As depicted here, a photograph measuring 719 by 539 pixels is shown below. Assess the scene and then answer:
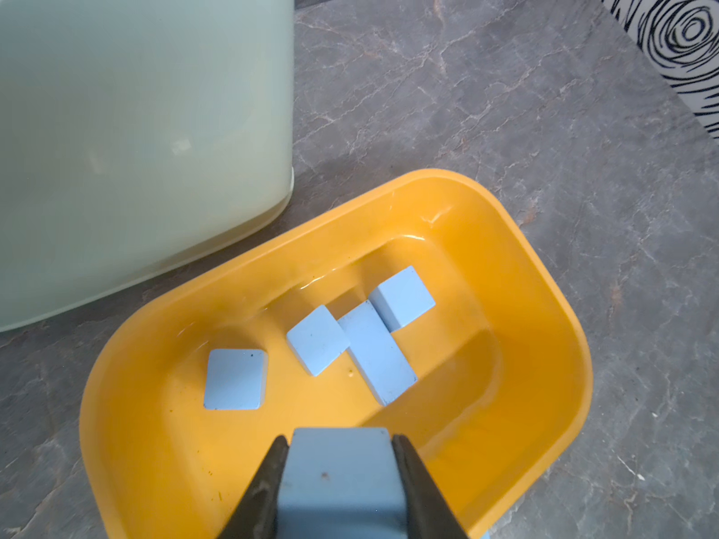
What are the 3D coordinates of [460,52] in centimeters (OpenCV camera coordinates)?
(10.4, -21.2, 32.3)

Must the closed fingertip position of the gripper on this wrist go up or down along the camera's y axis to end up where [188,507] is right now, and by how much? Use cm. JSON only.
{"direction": "down", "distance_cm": 6.9}

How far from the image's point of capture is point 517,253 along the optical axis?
0.645 feet

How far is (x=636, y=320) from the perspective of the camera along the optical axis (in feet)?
0.929

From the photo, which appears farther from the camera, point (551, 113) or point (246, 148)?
point (551, 113)

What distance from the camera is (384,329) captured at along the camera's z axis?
20.6 cm

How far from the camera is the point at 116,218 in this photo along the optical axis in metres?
0.125

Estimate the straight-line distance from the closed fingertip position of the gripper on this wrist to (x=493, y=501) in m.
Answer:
0.104

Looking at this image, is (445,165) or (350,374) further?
(445,165)

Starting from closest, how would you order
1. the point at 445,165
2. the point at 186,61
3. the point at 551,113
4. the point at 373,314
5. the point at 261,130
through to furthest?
the point at 186,61 < the point at 261,130 < the point at 373,314 < the point at 445,165 < the point at 551,113

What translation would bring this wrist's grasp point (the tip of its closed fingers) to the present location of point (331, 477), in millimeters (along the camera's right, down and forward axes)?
(-1, -3, -22)

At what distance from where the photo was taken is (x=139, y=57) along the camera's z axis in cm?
8.1

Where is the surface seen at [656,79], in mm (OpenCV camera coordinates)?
(353, -212, 385)

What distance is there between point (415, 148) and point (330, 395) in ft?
0.687

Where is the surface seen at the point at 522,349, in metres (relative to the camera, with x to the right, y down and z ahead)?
(0.113, 0.053, 0.218)

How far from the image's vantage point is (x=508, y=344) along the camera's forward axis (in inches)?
9.03

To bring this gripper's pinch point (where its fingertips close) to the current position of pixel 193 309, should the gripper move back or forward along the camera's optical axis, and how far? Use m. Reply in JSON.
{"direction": "forward", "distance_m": 0.059}

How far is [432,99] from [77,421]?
1.180 feet

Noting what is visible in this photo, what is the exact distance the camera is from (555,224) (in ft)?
0.954

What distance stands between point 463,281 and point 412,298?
0.209 feet

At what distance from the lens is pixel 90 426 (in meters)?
0.118

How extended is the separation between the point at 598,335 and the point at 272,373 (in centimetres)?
27.0

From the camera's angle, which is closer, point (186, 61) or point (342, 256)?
point (186, 61)

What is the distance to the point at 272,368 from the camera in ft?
0.646

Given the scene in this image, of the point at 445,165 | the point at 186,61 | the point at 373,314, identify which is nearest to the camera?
the point at 186,61

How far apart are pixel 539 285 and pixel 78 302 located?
10.81 inches

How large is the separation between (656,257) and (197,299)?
0.401 m
